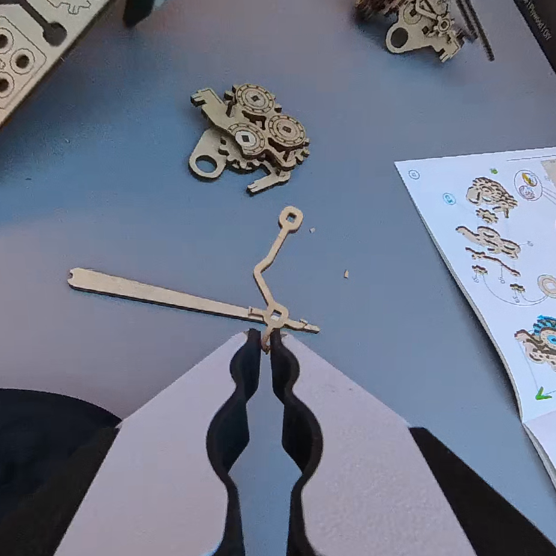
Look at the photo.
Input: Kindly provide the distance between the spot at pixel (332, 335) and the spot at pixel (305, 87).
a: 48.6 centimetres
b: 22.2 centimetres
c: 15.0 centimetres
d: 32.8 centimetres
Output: c
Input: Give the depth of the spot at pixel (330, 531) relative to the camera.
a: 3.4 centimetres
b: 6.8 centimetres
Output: b
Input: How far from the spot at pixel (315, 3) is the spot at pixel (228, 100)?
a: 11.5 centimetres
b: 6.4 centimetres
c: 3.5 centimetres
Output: a
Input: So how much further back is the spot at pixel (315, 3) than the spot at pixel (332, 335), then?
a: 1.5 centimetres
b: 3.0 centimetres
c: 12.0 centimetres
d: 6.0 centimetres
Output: c
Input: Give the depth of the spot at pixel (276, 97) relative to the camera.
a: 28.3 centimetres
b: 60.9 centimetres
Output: a
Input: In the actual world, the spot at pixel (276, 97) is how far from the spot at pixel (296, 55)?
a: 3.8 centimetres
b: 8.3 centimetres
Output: a
